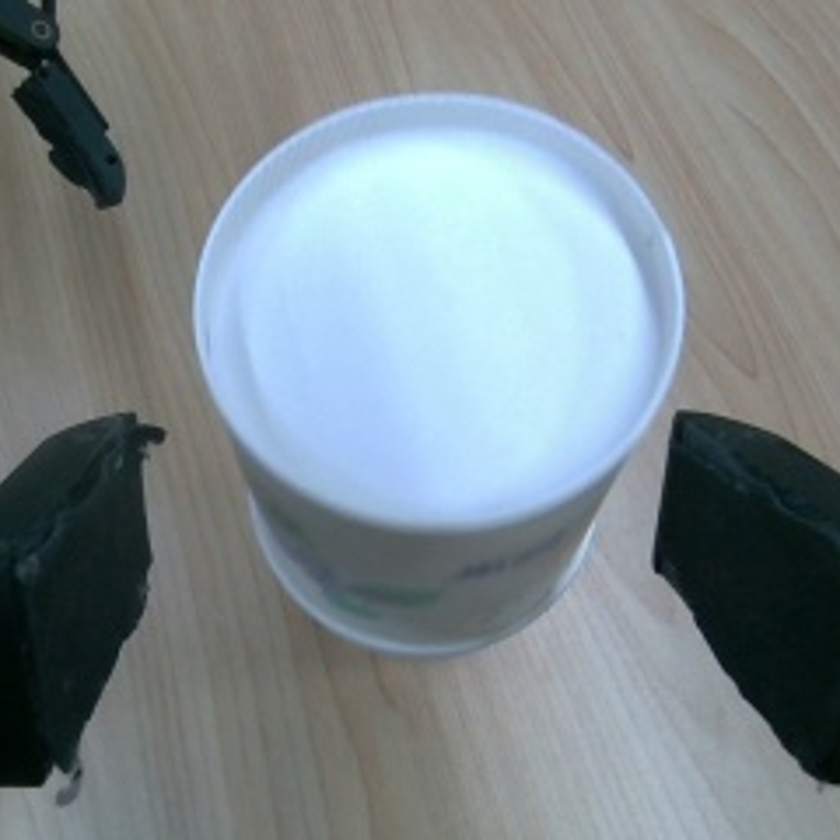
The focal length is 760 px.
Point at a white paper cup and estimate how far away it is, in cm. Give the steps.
Position in the image: (439, 299)
Opposite edges: (203, 258), (621, 462)
Span in the image = √((621 - 203)² + (462 - 258)²) = 465 px
Actual span ≈ 6.1 cm
Depth = focal length · actual span / span in the image = 760 · 6.1 / 465 = 10.0 cm
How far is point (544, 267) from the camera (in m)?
0.104
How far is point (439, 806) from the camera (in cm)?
23.4
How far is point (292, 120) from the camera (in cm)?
32.0
